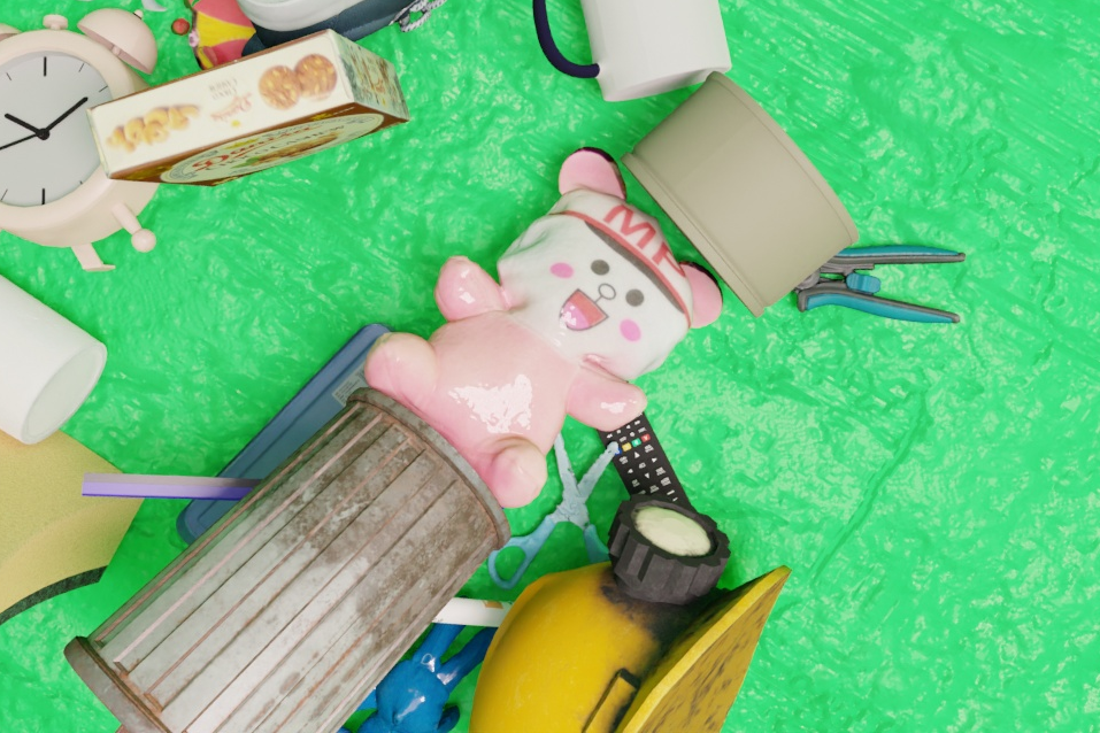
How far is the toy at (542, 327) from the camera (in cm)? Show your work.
Endpoints: (372, 389), (620, 173)
Real span ~ 19.5 cm
Apparent span = sqrt((620 - 372)**2 + (389 - 173)**2) = 329 px
Focal length ~ 1050 px
Depth = focal length * real span / apparent span = 1050 * 19.5 / 329 = 62.2 cm
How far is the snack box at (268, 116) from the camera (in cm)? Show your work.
Endpoints: (100, 163), (393, 67)
Real span ~ 18.2 cm
Apparent span = sqrt((393 - 100)**2 + (163 - 67)**2) = 308 px
Depth = focal length * real span / apparent span = 1050 * 18.2 / 308 = 62.0 cm
